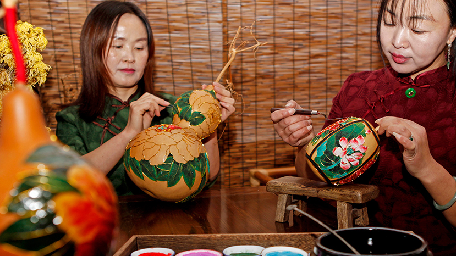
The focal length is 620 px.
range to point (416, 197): 1.50m.
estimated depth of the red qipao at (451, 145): 1.46m.
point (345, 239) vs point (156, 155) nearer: Point (345, 239).
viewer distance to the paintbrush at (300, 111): 1.45m.
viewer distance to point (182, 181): 1.43m.
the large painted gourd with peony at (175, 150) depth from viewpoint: 1.41m.
